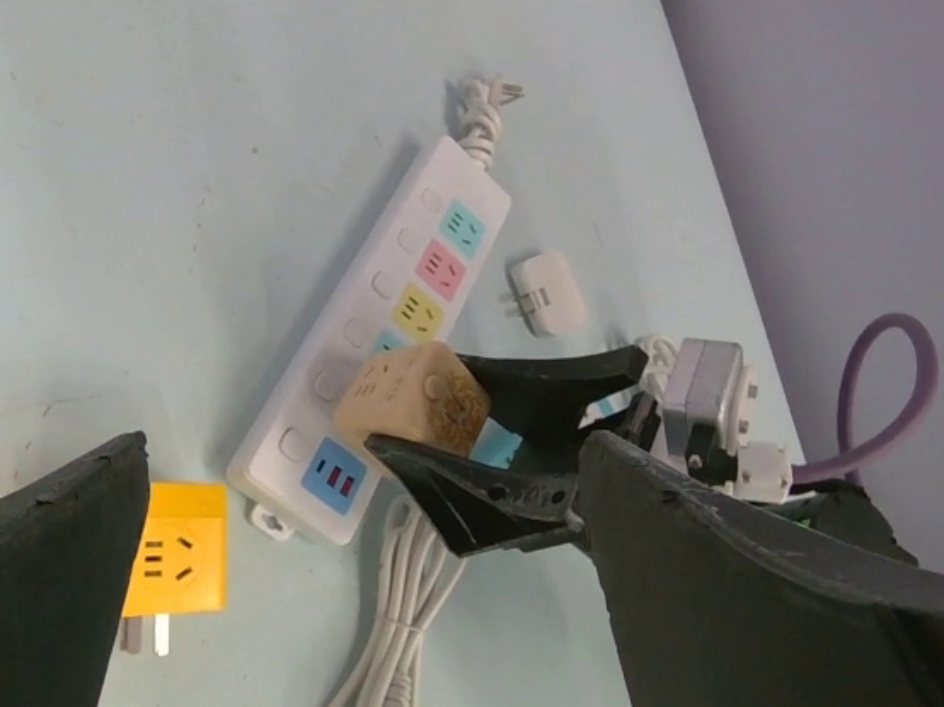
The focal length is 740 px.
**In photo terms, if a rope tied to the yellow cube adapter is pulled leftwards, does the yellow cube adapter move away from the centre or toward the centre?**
Away from the centre.

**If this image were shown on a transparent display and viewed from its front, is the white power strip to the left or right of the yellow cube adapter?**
Right.

